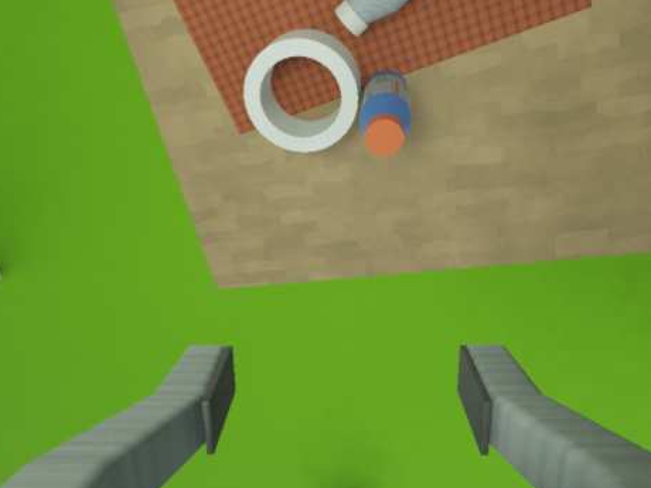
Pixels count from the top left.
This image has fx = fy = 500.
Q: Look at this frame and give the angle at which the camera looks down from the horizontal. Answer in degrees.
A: Approximately 56 deg.
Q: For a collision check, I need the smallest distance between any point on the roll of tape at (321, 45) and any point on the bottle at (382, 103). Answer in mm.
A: Approximately 4 mm.
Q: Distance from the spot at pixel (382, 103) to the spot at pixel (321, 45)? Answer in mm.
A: Approximately 81 mm.
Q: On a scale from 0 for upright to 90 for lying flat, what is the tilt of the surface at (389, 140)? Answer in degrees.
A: Approximately 90 deg.
